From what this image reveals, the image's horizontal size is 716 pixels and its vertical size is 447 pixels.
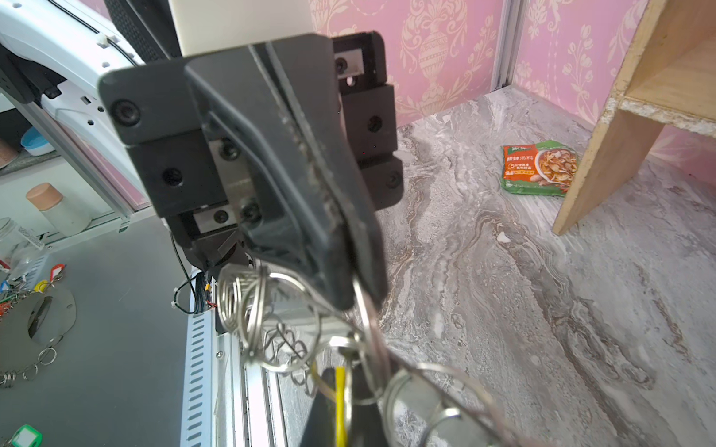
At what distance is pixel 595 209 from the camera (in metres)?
0.500

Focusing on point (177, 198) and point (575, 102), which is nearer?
point (177, 198)

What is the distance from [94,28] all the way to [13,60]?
0.096 metres

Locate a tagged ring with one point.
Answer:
(30,328)

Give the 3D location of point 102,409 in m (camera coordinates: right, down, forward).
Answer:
(-0.359, 0.244, 0.408)

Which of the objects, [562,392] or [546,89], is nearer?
[562,392]

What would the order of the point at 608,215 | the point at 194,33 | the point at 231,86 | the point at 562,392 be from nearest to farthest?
the point at 231,86
the point at 194,33
the point at 562,392
the point at 608,215

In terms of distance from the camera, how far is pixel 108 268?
58.6 cm

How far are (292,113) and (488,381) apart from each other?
1.301 feet

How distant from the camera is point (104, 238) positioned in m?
0.649

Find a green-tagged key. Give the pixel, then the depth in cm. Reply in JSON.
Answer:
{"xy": [26, 437], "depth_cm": 39.4}

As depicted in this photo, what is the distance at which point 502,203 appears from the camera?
539 millimetres

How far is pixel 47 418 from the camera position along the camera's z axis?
41.0cm

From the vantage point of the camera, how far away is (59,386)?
0.438m

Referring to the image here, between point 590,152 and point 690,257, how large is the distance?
21.3 cm

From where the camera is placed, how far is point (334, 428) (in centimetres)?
7.0

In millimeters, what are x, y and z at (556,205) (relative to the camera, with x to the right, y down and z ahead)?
(332, -30, 518)

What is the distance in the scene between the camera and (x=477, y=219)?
524 mm

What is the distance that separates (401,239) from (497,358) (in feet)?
0.700
